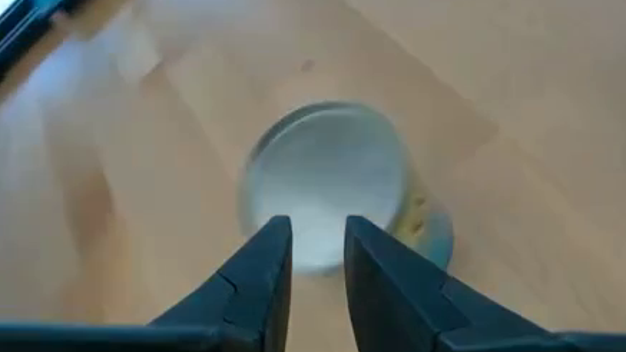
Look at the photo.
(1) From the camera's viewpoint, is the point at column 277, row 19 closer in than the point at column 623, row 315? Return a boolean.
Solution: false
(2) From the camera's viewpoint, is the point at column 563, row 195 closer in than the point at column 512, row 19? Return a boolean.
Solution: true
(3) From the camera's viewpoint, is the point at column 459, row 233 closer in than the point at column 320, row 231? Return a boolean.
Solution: false
